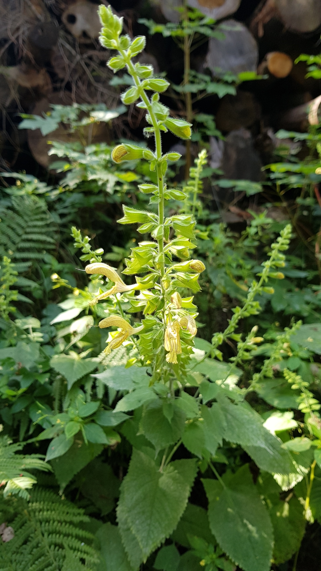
Find the depth of the serrated green leaf at column 155, row 498. Measure in cm. Roughly is fine. Say it as you would aloud.
thirty-nine centimetres
Please tell me the depth of the sticky sage plant at column 160, row 249 as seen from the camera. Measure in cm. Roughly is fine. Say it as you would aloud.
thirty centimetres
How far is it from the sticky sage plant at column 160, row 249 over to the serrated green leaf at column 155, row 498, in cm? Roughly is fine. Say it as you would aloud.
twenty-seven centimetres
